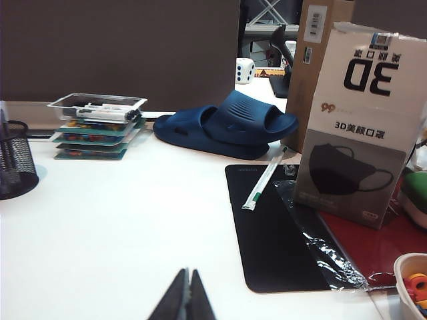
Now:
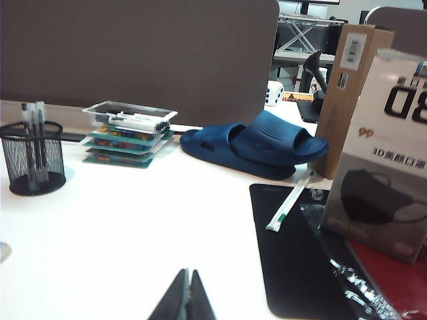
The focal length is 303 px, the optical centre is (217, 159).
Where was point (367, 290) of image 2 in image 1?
[336, 258]
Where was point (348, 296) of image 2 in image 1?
[320, 265]
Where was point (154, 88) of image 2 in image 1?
[121, 75]
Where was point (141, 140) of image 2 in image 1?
[112, 131]
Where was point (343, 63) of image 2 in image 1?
[306, 36]
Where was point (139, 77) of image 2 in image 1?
[103, 65]
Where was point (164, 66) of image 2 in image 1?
[129, 52]
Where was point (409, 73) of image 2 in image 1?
[366, 45]
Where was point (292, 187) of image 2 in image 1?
[266, 165]
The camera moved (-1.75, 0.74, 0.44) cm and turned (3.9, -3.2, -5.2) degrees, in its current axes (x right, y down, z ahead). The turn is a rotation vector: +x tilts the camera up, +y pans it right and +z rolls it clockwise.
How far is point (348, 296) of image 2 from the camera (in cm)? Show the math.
Same point in image 1: (320, 265)
Lens distortion: small
With the camera's turn undone = (320, 265) rotated by (-3.9, 3.2, 5.2) degrees = (331, 301)
Disparity in x = 331 − 348 = -17 px
Pixels from centre = 331 − 217 = 114 px
Depth = (focal length × move right − pixels from centre × move ahead) / disparity = (303 × (-1.75) − 114 × 0.44) / (-17) = (-530.25 − 50.16) / (-17) = -580.41 / (-17) = 34.1 cm
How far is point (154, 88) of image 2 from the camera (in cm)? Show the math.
Same point in image 1: (121, 75)
Lens distortion: small
With the camera's turn undone = (121, 75) rotated by (-3.9, 3.2, 5.2) degrees = (148, 91)
Disparity in x = 148 − 154 = -6 px, too small to triangulate
Estimated depth ≈ 75.8 cm
